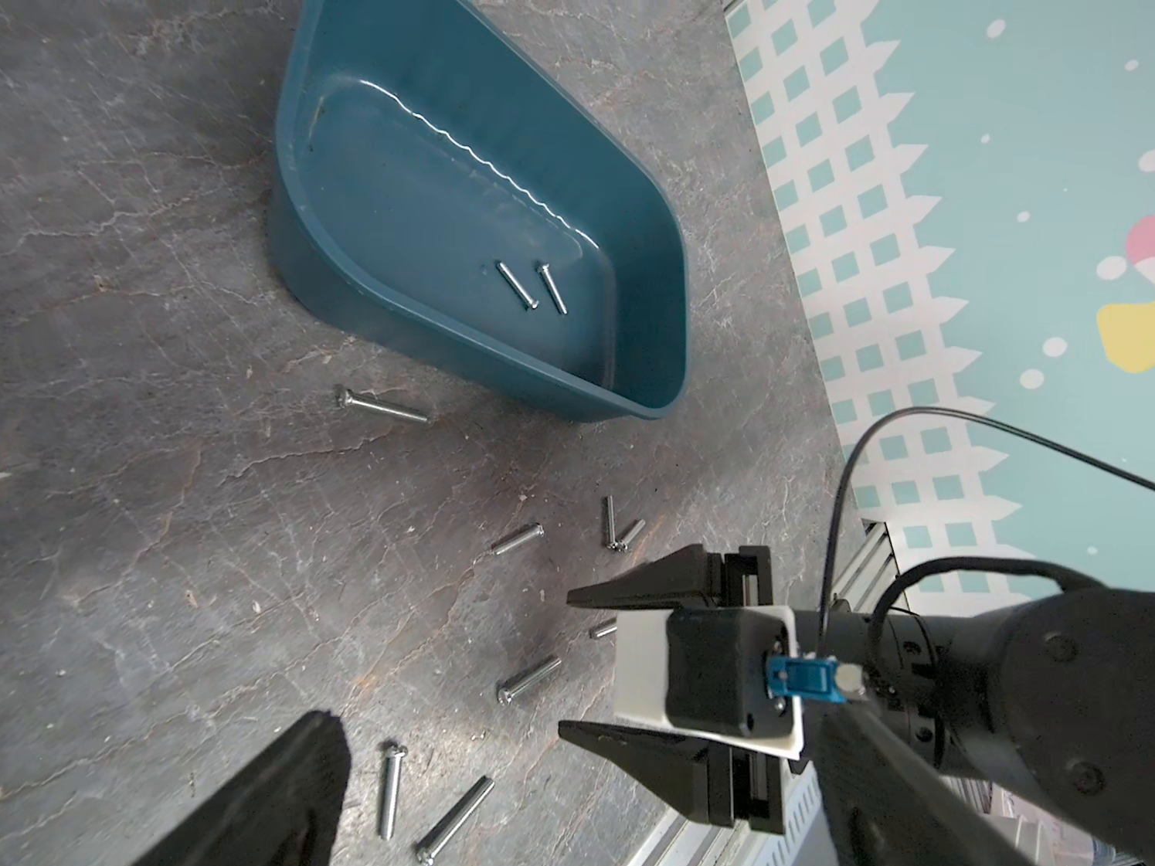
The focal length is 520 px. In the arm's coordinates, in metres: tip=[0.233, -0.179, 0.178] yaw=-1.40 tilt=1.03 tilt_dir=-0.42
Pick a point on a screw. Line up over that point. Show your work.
Screw: pixel (446, 828)
Going straight down, the gripper lands at: (301, 682)
Offset right in the picture ≈ 0.071 m
Offset up in the picture ≈ -0.061 m
Picture right, in the arm's axes = (cos(yaw), sin(yaw)) = (cos(-1.40), sin(-1.40)) = (0.170, -0.985)
Picture up, in the arm's axes = (-sin(yaw), cos(yaw)) = (0.985, 0.170)
Move = offset right * picture right + offset up * picture up = 0.071 * (0.170, -0.985) + (-0.061) * (0.985, 0.170) = (-0.048, -0.080) m
Goal = tip + move = (0.233, -0.179) + (-0.048, -0.080) = (0.185, -0.259) m
Length of the move = sqrt((-0.048)^2 + (-0.080)^2) = 0.093 m
Already lined up (within 0.02 m)? 0.093 >= 0.02, so no
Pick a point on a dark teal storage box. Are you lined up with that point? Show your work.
Dark teal storage box: pixel (446, 168)
Going straight down, the gripper lands at: (301, 682)
Offset right in the picture ≈ 0.035 m
Offset up in the picture ≈ 0.259 m
Picture right, in the arm's axes = (cos(yaw), sin(yaw)) = (cos(-1.40), sin(-1.40)) = (0.170, -0.985)
Picture up, in the arm's axes = (-sin(yaw), cos(yaw)) = (0.985, 0.170)
Move = offset right * picture right + offset up * picture up = 0.035 * (0.170, -0.985) + 0.259 * (0.985, 0.170) = (0.261, 0.010) m
Goal = tip + move = (0.233, -0.179) + (0.261, 0.010) = (0.494, -0.169) m
Length of the move = sqrt(0.261^2 + 0.010^2) = 0.261 m
Lined up (within 0.02 m)? 0.261 >= 0.02, so no
